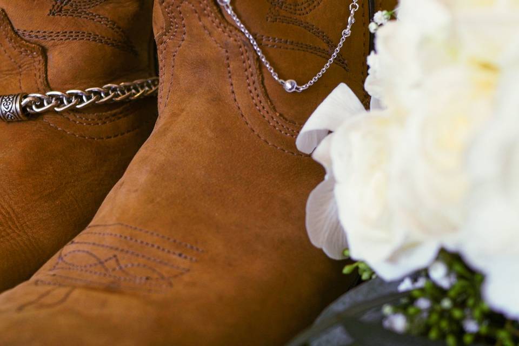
Q: How big is the white rose at pixel (440, 151) along its longest side?
A: Approximately 75 mm
Q: From this vantage point, how far off is the white rose at pixel (440, 151)?
A: Approximately 365 mm
